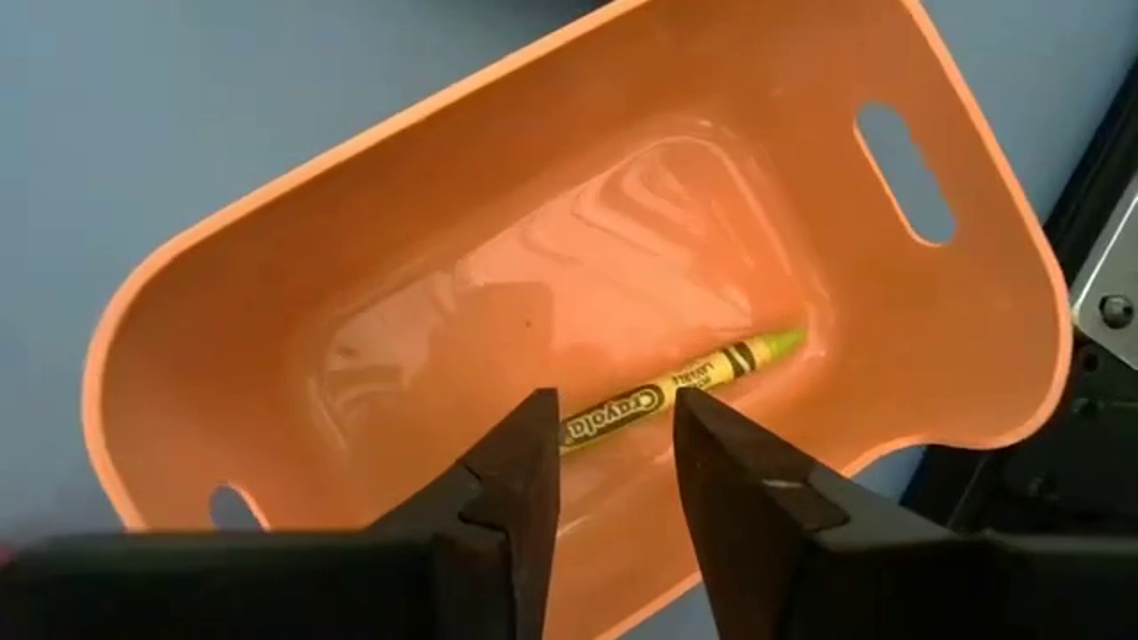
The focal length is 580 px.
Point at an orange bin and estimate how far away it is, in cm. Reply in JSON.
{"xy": [617, 210], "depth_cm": 15.4}
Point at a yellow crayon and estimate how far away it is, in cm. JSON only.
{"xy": [740, 358], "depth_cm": 15.4}
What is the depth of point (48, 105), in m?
0.137
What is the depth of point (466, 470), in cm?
7.2
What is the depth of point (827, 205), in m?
0.146
